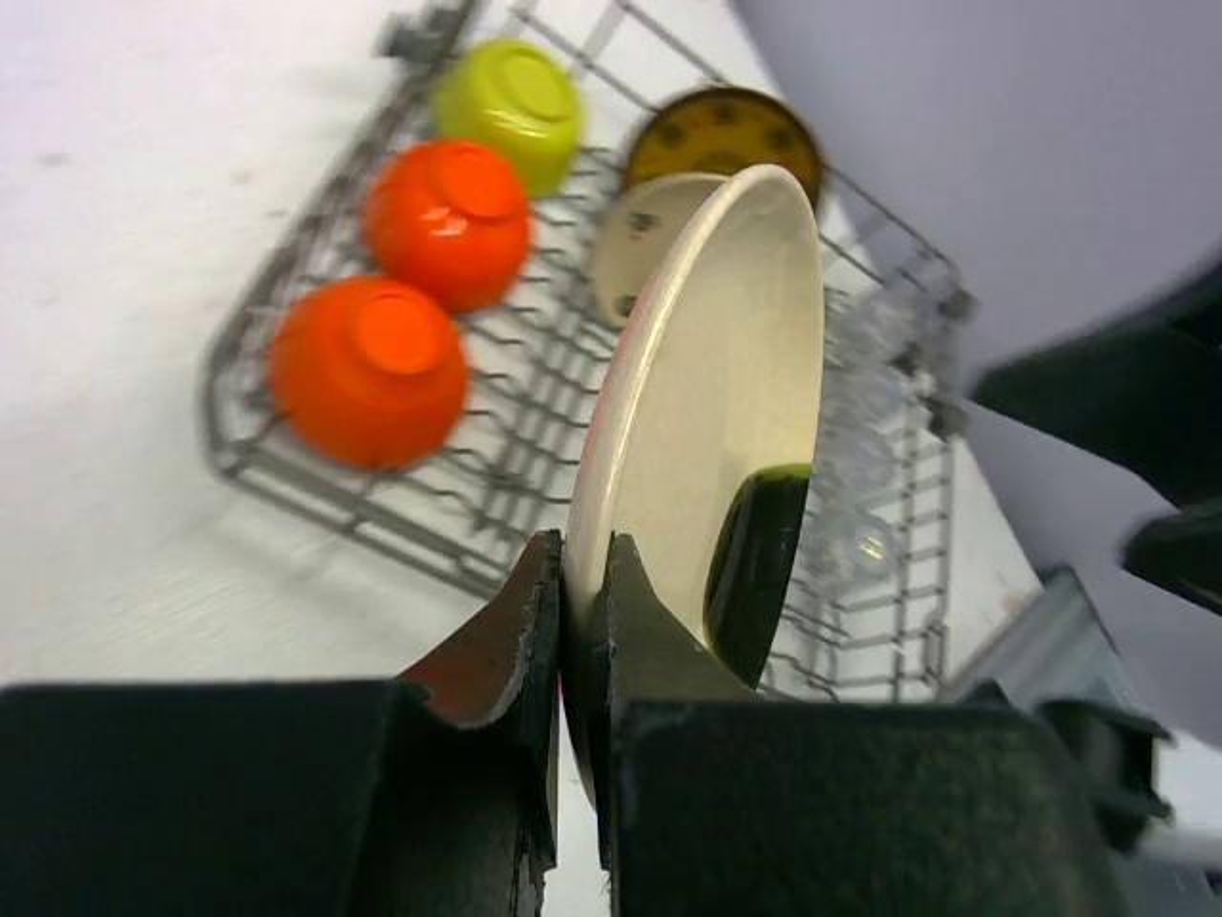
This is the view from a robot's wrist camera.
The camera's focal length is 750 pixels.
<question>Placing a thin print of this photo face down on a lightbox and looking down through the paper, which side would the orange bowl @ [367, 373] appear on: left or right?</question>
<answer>right</answer>
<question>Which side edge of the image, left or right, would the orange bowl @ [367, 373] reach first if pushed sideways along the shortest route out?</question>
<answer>left</answer>
